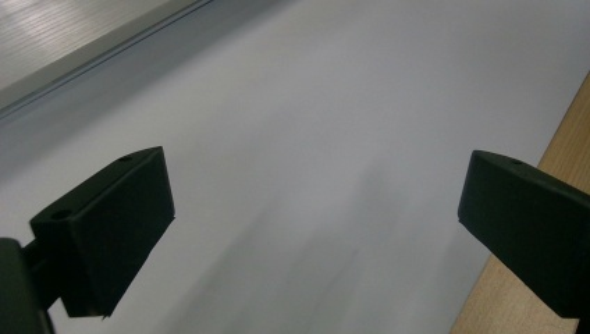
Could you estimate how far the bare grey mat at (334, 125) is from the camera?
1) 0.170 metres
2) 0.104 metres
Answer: 1
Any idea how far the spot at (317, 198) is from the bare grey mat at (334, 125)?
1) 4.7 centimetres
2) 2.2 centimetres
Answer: 1
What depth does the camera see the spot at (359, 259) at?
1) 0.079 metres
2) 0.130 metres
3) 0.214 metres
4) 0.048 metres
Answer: 2
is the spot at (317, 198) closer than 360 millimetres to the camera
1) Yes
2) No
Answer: 1
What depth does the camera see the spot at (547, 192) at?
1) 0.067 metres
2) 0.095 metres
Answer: 1
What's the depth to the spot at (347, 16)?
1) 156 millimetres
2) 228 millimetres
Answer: 2
